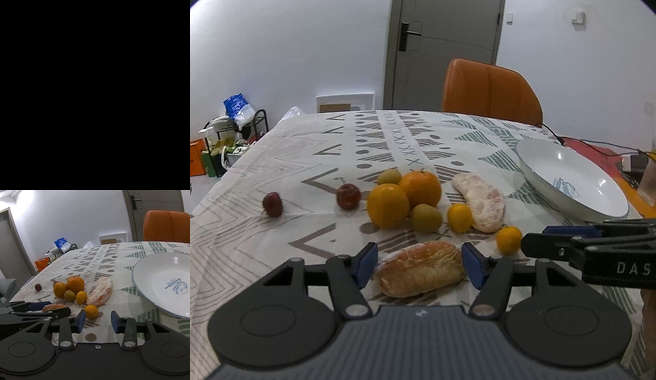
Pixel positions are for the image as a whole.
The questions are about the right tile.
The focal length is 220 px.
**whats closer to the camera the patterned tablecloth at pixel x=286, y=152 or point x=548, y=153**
The patterned tablecloth at pixel x=286, y=152 is in front.

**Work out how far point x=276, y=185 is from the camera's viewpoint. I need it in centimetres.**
It's about 21.2 centimetres away.

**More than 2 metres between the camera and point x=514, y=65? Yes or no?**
No.

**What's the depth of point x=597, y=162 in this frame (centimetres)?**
That's 44.9 centimetres.

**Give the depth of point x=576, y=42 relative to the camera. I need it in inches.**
About 27.5 inches from the camera.

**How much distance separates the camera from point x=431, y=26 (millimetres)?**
Approximately 1256 millimetres.

